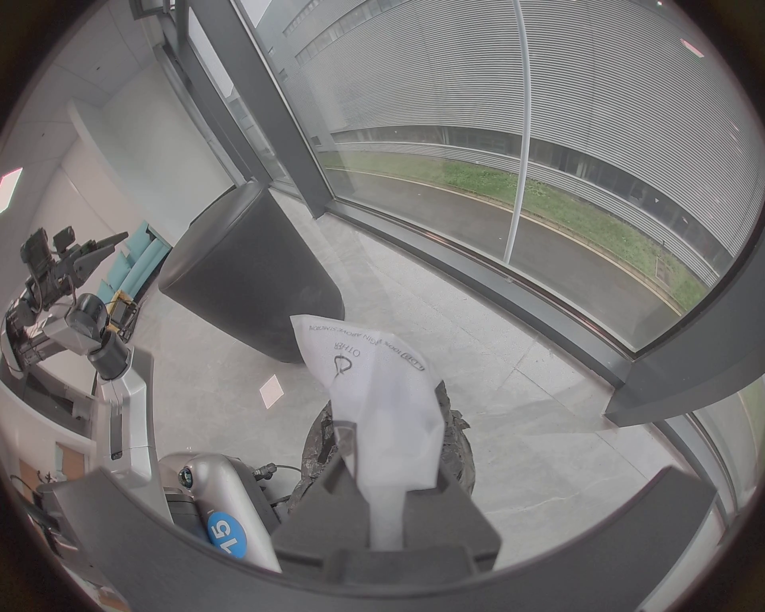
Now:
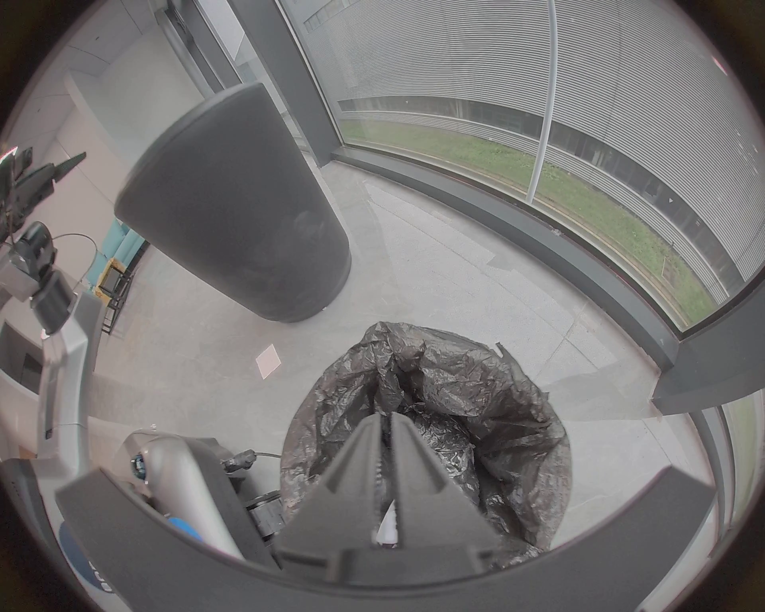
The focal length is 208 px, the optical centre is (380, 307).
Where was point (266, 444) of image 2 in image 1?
[283, 460]
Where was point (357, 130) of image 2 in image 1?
[346, 182]
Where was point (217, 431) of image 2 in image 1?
[239, 452]
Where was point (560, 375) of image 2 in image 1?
[511, 401]
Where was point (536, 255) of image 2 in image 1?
[493, 300]
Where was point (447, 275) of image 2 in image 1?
[419, 322]
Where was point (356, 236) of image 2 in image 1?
[348, 290]
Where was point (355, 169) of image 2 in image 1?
[346, 223]
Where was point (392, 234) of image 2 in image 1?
[377, 287]
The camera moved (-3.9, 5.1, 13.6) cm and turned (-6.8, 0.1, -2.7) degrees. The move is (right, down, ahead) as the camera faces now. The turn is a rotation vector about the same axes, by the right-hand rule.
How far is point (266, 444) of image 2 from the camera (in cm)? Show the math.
In image 1: (283, 460)
Lens distortion: too large to triangulate
Depth by eye ≈ 38.3 cm
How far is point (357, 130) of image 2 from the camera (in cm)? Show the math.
In image 1: (346, 182)
Lens distortion: too large to triangulate
Depth by eye ≈ 70.9 cm
